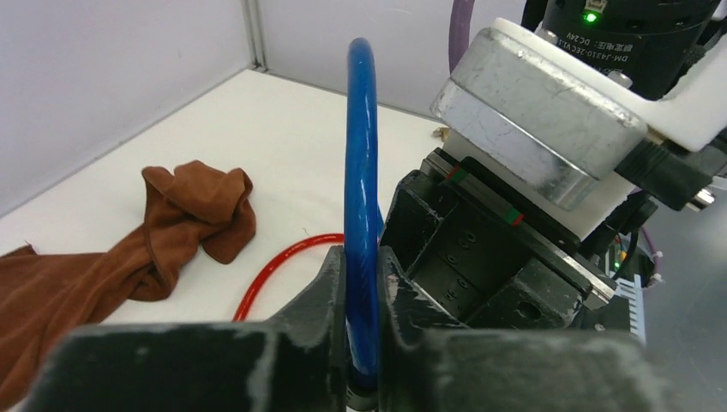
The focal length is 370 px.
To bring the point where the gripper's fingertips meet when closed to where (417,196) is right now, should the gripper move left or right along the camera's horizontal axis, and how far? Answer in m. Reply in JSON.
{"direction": "right", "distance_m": 0.019}

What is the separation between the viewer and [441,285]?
147 millimetres

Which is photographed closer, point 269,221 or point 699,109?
point 699,109

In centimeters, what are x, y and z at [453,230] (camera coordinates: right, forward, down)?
(3.0, 13.5, 0.8)

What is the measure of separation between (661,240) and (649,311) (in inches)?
5.59

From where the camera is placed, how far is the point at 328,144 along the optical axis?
2.222ft

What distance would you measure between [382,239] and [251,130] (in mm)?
614

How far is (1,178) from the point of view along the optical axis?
53.0 cm

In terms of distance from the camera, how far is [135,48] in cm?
64.6

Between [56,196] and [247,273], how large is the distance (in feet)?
1.11

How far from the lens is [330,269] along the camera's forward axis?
0.374 feet

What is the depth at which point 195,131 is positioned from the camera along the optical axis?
2.258 ft

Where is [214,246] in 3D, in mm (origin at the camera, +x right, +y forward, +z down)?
(-206, 492, 53)

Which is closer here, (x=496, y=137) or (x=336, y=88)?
(x=496, y=137)

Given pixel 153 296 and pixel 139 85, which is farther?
pixel 139 85

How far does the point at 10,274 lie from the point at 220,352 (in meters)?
0.59

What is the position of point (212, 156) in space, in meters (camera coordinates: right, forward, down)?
(-0.272, 0.638, -0.087)

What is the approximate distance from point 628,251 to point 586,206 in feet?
1.59

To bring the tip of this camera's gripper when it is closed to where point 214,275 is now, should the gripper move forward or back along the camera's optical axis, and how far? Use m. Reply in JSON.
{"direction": "forward", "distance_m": 0.320}

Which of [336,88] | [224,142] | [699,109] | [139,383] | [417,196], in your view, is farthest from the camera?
[336,88]

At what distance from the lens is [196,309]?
0.43m

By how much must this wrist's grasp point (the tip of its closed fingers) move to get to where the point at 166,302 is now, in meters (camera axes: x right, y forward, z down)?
(-0.240, 0.290, 0.095)

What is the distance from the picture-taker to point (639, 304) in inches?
18.34

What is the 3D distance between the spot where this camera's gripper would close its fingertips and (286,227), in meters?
0.40

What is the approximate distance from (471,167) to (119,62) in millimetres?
718

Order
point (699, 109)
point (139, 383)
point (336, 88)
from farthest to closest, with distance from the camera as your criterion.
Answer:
point (336, 88)
point (699, 109)
point (139, 383)

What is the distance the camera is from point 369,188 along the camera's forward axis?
0.428 feet
